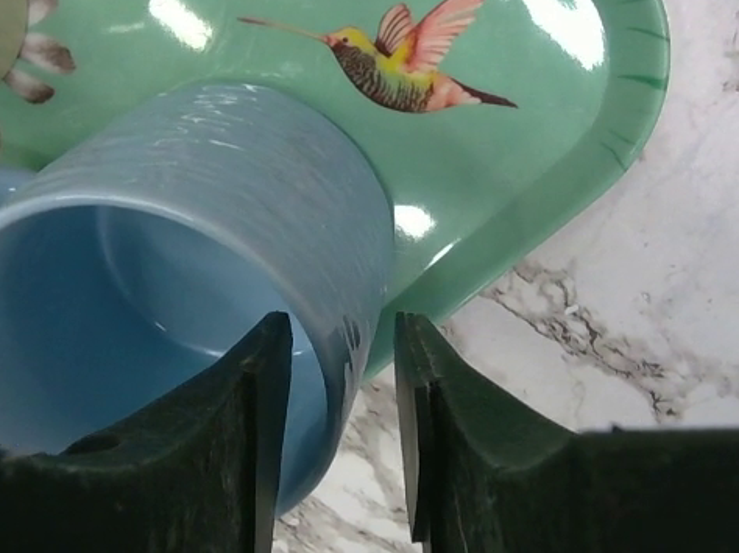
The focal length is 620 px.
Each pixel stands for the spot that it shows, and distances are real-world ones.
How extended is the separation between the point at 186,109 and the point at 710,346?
192 mm

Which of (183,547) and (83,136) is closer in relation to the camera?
(183,547)

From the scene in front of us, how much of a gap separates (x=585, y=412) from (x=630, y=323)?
0.041 metres

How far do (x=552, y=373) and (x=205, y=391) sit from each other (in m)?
0.164

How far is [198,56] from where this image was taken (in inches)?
7.19

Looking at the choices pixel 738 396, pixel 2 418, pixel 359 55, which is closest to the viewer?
pixel 2 418

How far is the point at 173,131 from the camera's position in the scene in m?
0.138

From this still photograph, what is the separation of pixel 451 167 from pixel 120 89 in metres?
0.106

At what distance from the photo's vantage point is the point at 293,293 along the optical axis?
117 millimetres

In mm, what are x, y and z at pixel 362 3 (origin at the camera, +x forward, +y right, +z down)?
(172, -2, -78)

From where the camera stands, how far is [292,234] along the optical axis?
12.6 centimetres

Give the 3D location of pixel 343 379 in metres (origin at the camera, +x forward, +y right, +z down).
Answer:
(0.129, -0.005, 0.021)

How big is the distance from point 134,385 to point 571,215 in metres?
0.143

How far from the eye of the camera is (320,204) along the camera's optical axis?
0.474 feet

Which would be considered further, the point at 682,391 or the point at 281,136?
the point at 682,391

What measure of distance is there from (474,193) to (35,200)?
127 millimetres

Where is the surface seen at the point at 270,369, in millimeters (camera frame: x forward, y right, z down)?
(112, -18, 17)

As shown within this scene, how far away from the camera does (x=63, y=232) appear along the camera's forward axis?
0.169 meters

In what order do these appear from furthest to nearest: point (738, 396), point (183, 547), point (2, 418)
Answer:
point (738, 396)
point (2, 418)
point (183, 547)

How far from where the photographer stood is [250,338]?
0.401 ft

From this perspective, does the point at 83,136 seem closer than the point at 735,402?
Yes

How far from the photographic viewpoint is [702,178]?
19.1cm

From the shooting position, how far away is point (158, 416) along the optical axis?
0.086m
